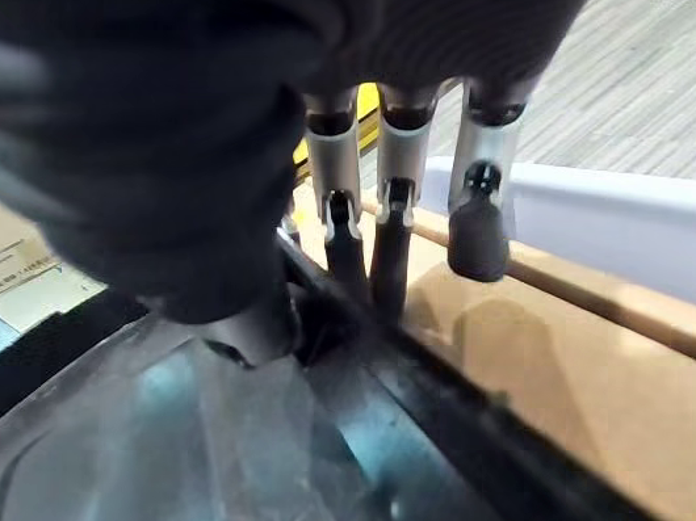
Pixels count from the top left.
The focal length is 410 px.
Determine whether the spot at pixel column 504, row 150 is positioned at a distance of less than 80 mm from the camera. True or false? False
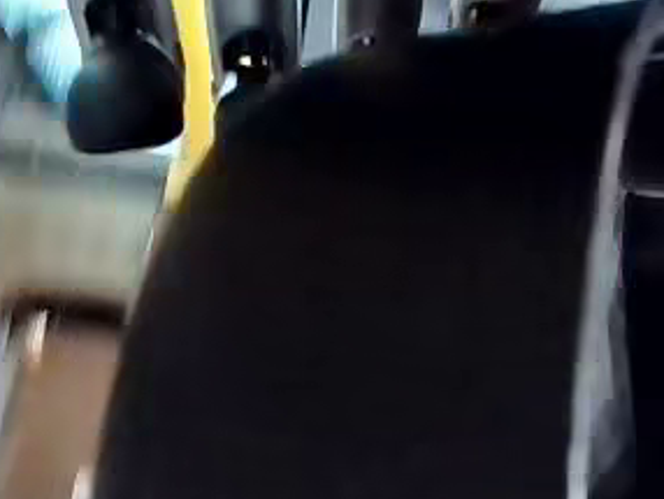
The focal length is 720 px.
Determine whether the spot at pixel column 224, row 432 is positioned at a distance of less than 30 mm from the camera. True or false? False
